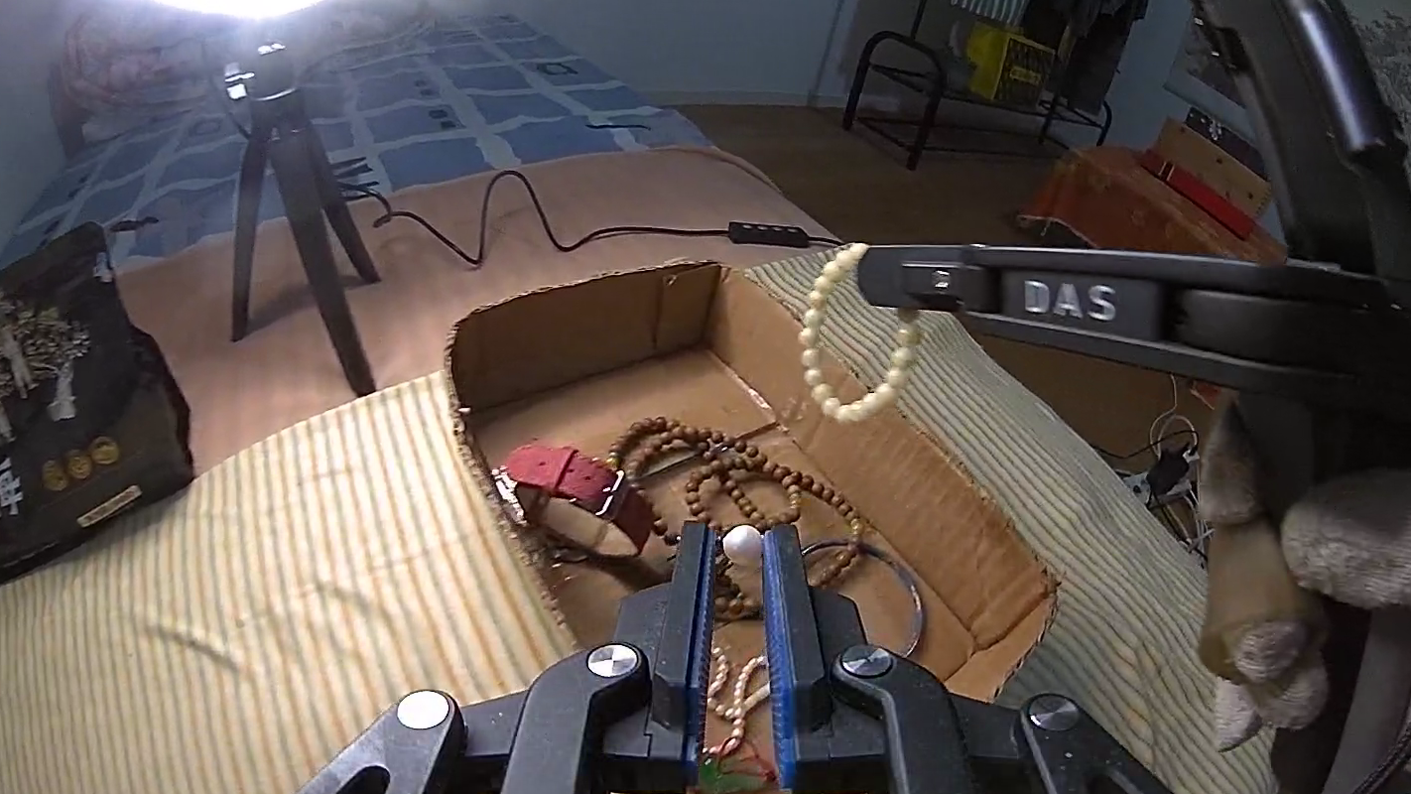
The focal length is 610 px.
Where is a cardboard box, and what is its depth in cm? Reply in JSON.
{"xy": [695, 344], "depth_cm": 37.8}
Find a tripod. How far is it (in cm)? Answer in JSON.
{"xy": [282, 142], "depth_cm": 23.9}
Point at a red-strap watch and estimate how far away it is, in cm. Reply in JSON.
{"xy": [563, 492], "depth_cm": 21.8}
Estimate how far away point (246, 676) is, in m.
0.174
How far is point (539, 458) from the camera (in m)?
0.229
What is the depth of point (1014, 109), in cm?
196.5
